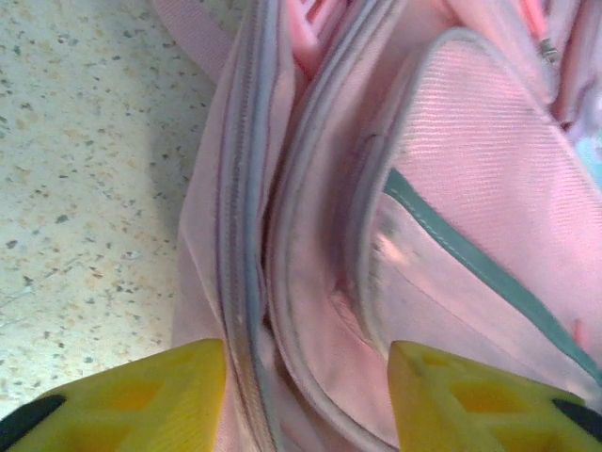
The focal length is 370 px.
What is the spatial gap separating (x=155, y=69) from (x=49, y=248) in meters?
0.087

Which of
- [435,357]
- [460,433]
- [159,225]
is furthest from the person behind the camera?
[159,225]

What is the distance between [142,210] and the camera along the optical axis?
163mm

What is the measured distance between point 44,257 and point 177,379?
110 mm

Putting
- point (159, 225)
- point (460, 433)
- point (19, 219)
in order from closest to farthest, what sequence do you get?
point (460, 433) → point (19, 219) → point (159, 225)

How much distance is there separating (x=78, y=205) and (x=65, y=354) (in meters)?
0.062

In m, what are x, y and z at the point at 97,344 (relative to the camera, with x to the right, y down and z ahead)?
(-0.088, 0.051, 0.158)

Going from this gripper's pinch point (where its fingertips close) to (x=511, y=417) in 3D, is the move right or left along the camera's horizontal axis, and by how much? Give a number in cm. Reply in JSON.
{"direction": "right", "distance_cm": 3.3}

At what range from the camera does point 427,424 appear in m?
0.067

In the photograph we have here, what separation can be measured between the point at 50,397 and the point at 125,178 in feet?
0.367

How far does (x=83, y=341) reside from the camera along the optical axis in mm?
155

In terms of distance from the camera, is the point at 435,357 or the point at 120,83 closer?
the point at 435,357

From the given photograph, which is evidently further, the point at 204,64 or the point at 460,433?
the point at 204,64

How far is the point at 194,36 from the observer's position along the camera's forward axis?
0.167 meters

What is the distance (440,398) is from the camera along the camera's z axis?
0.207 ft

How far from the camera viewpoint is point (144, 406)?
0.231 feet

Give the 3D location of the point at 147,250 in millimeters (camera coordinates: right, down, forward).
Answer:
(-70, 11, 165)

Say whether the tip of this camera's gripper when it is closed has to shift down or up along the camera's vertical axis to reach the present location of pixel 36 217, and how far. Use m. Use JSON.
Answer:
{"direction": "up", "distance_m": 0.038}

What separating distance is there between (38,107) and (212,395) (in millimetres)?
130

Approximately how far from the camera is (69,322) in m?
0.151

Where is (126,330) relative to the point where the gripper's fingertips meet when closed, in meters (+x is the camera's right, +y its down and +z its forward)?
(-0.080, 0.013, 0.070)

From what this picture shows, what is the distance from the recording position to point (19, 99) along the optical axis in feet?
0.447

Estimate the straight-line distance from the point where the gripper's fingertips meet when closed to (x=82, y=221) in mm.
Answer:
114

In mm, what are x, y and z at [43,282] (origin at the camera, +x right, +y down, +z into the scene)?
(-103, 23, 145)

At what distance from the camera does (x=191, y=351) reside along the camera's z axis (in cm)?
8.2

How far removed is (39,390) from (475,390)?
0.164 meters

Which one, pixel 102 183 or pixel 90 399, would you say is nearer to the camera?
pixel 90 399
